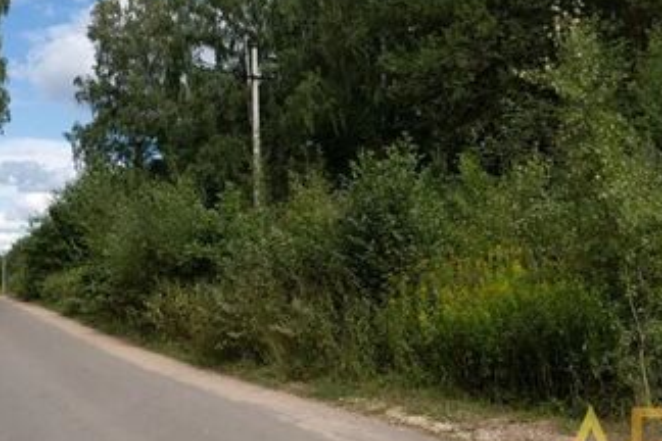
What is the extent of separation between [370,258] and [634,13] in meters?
16.1

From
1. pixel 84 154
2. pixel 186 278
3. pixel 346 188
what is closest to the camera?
pixel 346 188

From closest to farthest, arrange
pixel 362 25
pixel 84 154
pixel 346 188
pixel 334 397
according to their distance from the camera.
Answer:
pixel 334 397 → pixel 346 188 → pixel 362 25 → pixel 84 154

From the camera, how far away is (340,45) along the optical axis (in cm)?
3544

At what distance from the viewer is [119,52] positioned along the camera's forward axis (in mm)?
50758

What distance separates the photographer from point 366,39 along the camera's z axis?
34.4m

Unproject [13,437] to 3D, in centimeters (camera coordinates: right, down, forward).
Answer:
(-329, 225, 919)

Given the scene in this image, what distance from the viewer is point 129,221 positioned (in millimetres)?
21846

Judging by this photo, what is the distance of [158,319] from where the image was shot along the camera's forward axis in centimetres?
1888

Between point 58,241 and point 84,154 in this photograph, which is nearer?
point 58,241

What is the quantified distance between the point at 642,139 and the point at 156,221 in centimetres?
1160

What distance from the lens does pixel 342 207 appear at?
13.6m

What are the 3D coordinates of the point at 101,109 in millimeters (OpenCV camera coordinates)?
(-13441, -6508, 51551)

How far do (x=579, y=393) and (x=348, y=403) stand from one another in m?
2.73

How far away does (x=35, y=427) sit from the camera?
971cm

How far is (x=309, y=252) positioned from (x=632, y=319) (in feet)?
19.0

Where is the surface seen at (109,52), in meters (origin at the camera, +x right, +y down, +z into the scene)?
(-12.87, -9.78, 51.08)

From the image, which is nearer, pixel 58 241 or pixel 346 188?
pixel 346 188

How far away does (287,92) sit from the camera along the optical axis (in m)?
38.8

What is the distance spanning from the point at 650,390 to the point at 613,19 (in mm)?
19255

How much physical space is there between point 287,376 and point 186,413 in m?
2.86

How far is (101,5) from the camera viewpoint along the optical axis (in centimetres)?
5131

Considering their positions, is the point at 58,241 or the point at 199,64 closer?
the point at 58,241
